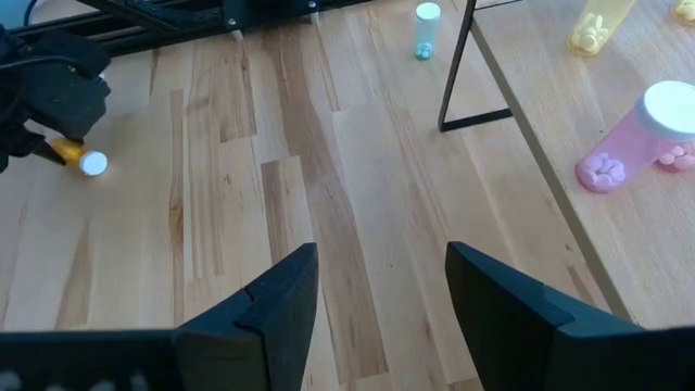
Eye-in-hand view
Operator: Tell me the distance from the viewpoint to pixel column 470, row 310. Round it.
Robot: 9 centimetres
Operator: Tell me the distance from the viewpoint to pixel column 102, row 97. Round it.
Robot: 32 centimetres
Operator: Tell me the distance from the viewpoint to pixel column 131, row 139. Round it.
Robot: 41 centimetres
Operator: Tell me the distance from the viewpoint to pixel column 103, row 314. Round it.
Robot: 33 centimetres
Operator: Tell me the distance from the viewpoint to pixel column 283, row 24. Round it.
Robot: 47 centimetres
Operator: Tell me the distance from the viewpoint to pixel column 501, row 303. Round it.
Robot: 7 centimetres
